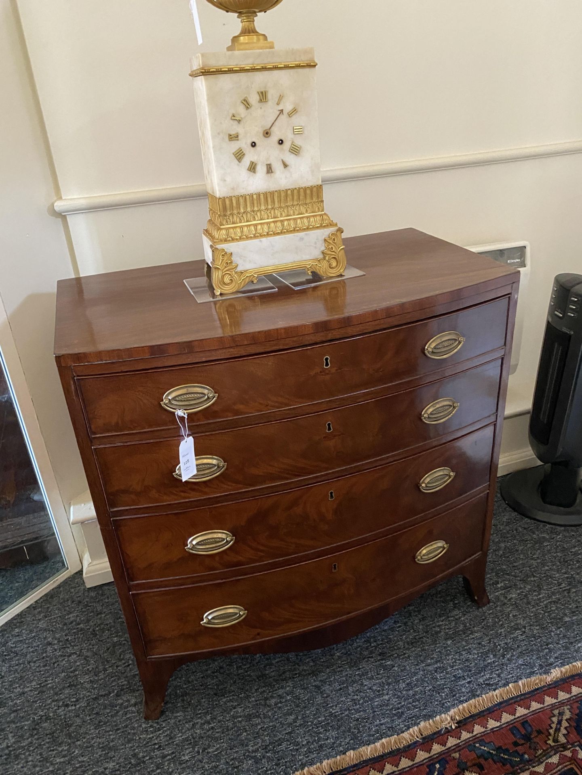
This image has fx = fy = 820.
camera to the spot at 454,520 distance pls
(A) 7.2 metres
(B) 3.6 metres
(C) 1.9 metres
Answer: C
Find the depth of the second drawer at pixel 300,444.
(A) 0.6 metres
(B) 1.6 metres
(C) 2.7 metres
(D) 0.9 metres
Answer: B
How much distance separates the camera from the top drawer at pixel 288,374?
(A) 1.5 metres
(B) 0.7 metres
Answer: A
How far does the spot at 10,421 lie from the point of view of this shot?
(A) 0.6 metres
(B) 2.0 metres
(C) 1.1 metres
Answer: B
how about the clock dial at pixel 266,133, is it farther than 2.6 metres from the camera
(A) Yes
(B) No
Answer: B
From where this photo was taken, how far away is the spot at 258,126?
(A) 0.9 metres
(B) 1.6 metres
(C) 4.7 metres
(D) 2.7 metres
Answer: B
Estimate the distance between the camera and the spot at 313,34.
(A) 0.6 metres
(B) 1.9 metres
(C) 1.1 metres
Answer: B
